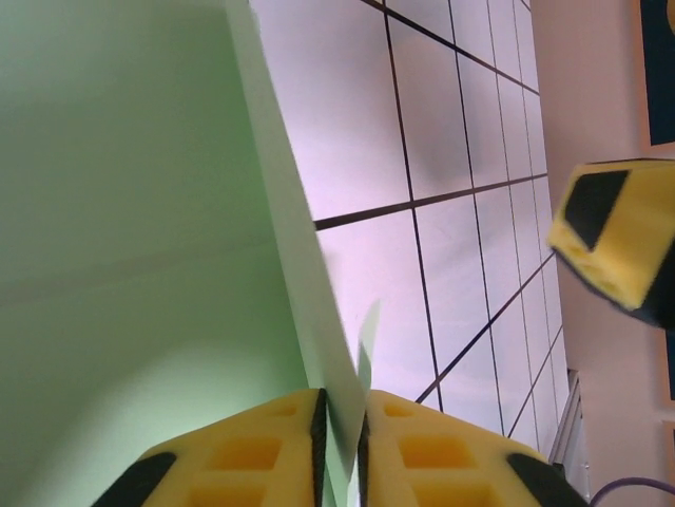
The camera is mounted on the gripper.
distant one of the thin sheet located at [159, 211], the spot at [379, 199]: the spot at [379, 199]
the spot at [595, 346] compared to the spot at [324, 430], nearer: the spot at [324, 430]
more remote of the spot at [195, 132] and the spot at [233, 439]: the spot at [195, 132]
